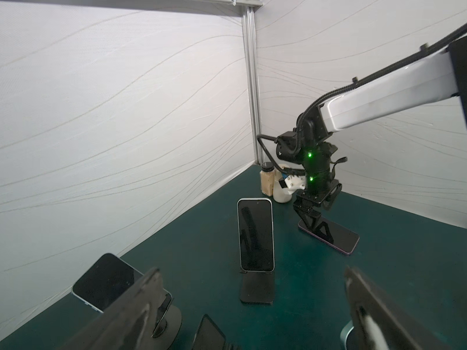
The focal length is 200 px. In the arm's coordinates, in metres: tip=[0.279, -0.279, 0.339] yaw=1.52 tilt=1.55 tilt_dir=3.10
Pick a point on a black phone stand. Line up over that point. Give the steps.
Black phone stand: pixel (259, 282)
Going straight down, the gripper lands: below the picture
Gap right in the picture ≈ -0.017 m
Gap up in the picture ≈ 0.214 m
Picture right, in the arm's axes = (cos(yaw), sin(yaw)) = (cos(1.52), sin(1.52)) = (0.051, 0.999)
Picture up, in the arm's axes = (-sin(yaw), cos(yaw)) = (-0.999, 0.051)
Move = gap right × picture right + gap up × picture up = -0.017 × (0.051, 0.999) + 0.214 × (-0.999, 0.051) = (-0.215, -0.006) m
Goal = tip + move = (0.279, -0.279) + (-0.215, -0.006) = (0.064, -0.285) m
Distance to move = √((-0.215)² + (-0.006)²) = 0.215 m
Lined up to begin with (within 0.02 m)? 0.215 ≥ 0.02, so no
